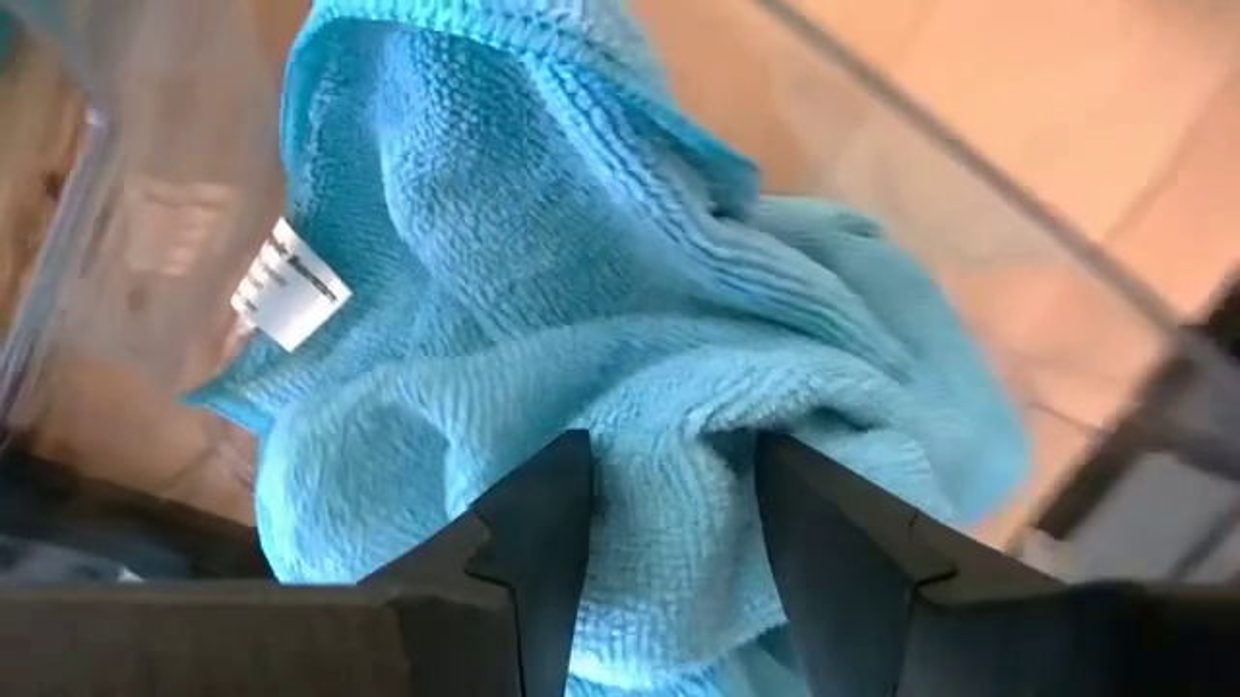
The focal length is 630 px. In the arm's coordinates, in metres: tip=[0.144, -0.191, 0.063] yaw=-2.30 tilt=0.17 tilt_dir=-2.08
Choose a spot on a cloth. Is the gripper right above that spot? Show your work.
Cloth: at (578, 204)
Going straight down, the gripper lands at: (682, 463)
Error right in the image ≈ -0.014 m
Error up in the image ≈ 0.043 m
Image right, in the arm's axes = (cos(yaw), sin(yaw)) = (cos(-2.30), sin(-2.30)) = (-0.666, -0.746)
Image up, in the arm's axes = (-sin(yaw), cos(yaw)) = (0.746, -0.666)
Move = error right × image right + error up × image up = -0.014 × (-0.666, -0.746) + 0.043 × (0.746, -0.666) = (0.041, -0.018) m
New position = tip + move = (0.144, -0.191) + (0.041, -0.018) = (0.185, -0.209) m
Length of the move = √(0.041² + (-0.018)²) = 0.045 m
Lined up (within 0.02 m)? 0.045 ≥ 0.02, so no
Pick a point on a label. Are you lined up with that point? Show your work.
Label: at (291, 297)
Going straight down, the gripper lands at: (682, 463)
Error right in the image ≈ -0.078 m
Error up in the image ≈ 0.021 m
Image right, in the arm's axes = (cos(yaw), sin(yaw)) = (cos(-2.30), sin(-2.30)) = (-0.666, -0.746)
Image up, in the arm's axes = (-sin(yaw), cos(yaw)) = (0.746, -0.666)
Move = error right × image right + error up × image up = -0.078 × (-0.666, -0.746) + 0.021 × (0.746, -0.666) = (0.068, 0.044) m
New position = tip + move = (0.144, -0.191) + (0.068, 0.044) = (0.212, -0.147) m
Length of the move = √(0.068² + 0.044²) = 0.081 m
Lined up (within 0.02 m)? 0.081 ≥ 0.02, so no
